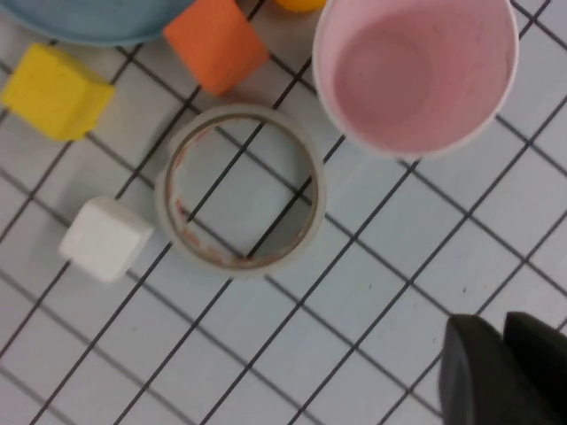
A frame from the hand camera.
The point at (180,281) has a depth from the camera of 12 inches.
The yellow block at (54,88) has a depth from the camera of 11 inches.
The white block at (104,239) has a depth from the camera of 12 inches.
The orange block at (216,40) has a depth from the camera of 11 inches.
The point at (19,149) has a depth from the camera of 13 inches.
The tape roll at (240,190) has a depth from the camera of 12 inches.
